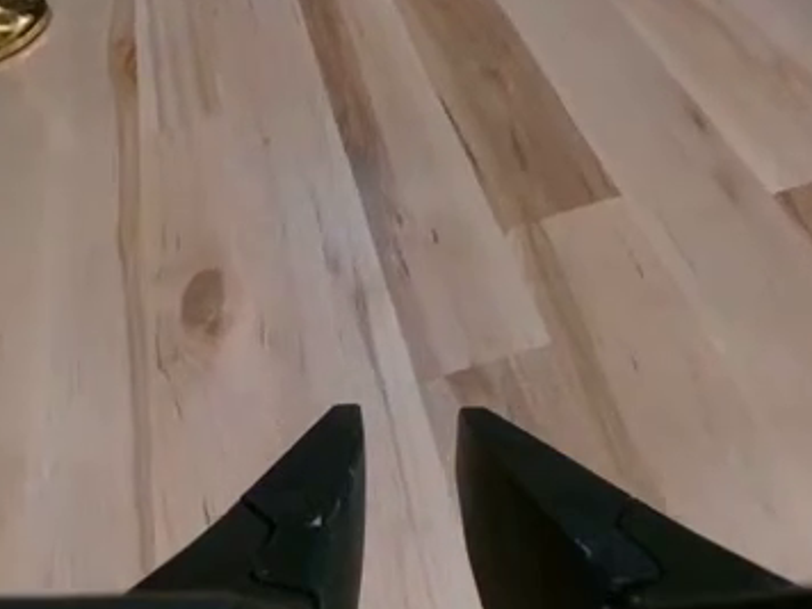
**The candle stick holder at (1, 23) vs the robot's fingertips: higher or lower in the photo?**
higher

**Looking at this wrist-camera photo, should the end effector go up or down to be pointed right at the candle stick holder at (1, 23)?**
up

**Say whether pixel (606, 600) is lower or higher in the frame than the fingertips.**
lower

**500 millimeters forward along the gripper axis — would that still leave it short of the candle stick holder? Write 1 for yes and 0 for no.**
0

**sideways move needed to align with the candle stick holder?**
left by 212 millimeters

